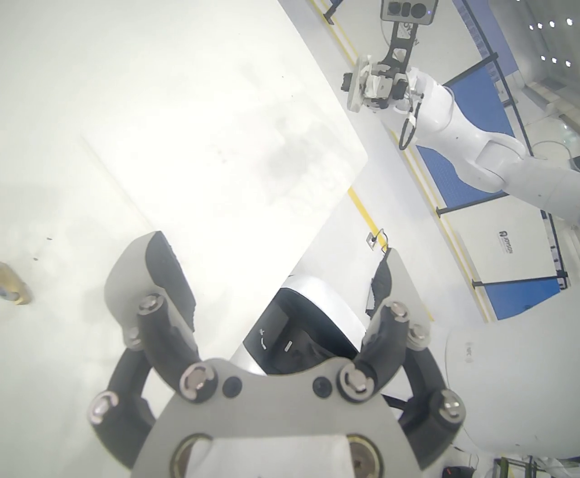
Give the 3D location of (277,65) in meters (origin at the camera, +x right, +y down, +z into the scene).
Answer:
(-0.012, -0.422, 0.513)

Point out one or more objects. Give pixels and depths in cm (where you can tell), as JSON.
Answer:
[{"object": "lock", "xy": [12, 287]}, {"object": "table", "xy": [204, 112], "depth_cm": 35.6}]

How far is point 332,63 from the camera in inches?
87.85

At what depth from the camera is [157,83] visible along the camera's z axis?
0.31m

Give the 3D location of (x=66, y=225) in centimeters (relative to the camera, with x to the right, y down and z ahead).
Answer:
(-23.1, -1.4, 22.0)

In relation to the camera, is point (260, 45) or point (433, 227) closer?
point (260, 45)

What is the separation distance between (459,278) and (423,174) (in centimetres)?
160.0

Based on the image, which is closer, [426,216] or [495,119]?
[495,119]

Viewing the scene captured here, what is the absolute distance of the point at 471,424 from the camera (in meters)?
0.31

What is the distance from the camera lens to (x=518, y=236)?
2.67 m

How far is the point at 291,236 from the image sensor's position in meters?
0.43

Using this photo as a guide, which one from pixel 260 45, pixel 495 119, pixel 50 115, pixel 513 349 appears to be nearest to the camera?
pixel 50 115

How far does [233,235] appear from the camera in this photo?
345 millimetres

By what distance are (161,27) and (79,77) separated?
18.4cm

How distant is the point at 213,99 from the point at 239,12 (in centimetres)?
29.8

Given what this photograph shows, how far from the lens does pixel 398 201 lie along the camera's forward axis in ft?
7.85

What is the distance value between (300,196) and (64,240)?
1.242ft

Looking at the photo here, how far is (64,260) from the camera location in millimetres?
214
